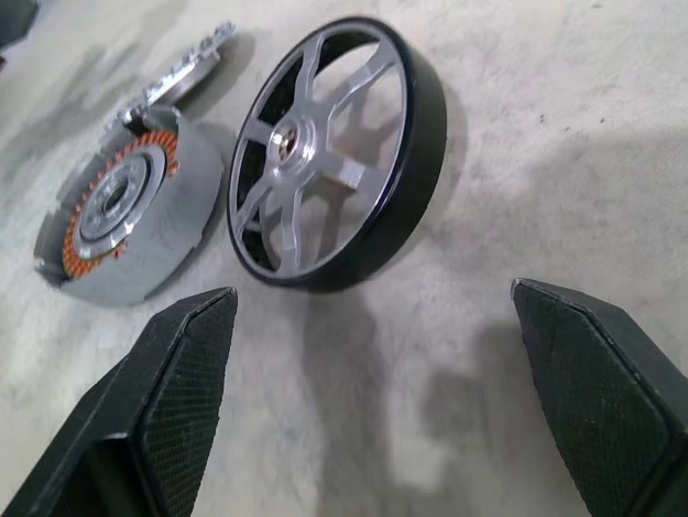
the surface at (246, 244) camera distance: 15 cm.
the surface at (61, 271) camera distance: 20 cm.
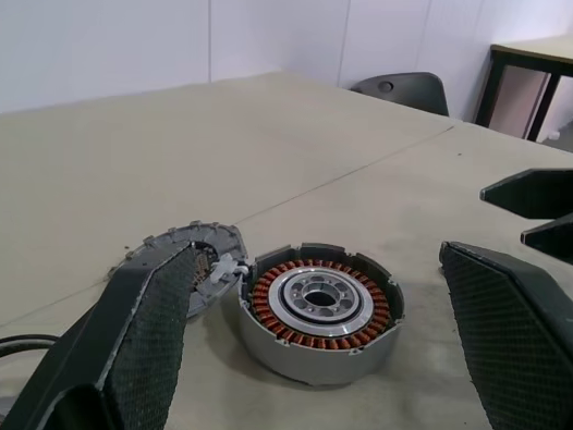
the surface at (47, 364) camera distance: 6 cm.
the surface at (333, 180) camera distance: 38 cm.
